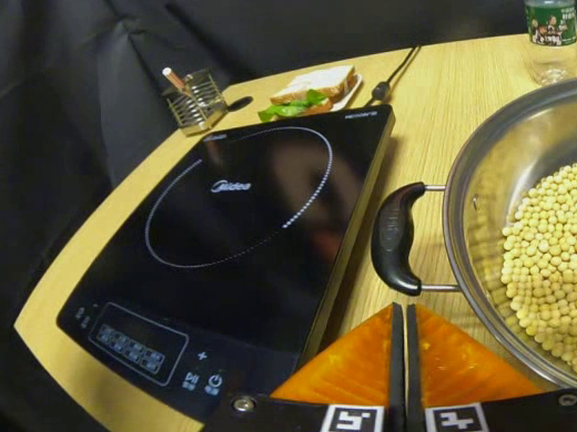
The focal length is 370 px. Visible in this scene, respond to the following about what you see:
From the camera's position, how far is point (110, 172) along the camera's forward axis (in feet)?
3.011

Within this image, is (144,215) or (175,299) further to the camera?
(144,215)

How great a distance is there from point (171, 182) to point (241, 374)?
261mm

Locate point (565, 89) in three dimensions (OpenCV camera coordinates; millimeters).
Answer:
(204, -105, 189)

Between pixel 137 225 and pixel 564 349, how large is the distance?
0.366 m

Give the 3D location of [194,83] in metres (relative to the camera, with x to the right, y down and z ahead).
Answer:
(-0.172, -0.238, 0.548)

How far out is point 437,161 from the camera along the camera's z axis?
0.311 metres

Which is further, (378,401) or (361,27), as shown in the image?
(361,27)

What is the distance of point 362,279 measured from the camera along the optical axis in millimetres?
253

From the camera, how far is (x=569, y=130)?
19.9 centimetres

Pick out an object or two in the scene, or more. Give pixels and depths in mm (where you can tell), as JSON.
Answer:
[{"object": "table", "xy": [454, 82], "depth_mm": 413}, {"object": "sandwich", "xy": [312, 89], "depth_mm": 461}, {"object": "water bottle", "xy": [549, 4]}, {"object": "wire basket", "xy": [196, 99]}]

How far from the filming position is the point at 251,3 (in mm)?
654

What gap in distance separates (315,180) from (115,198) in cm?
42.4

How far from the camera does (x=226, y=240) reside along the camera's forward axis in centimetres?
26.6

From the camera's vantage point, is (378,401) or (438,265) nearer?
(378,401)

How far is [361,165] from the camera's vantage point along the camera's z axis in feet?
0.881

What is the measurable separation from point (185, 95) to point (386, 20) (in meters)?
0.431

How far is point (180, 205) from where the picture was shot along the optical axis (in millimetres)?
332
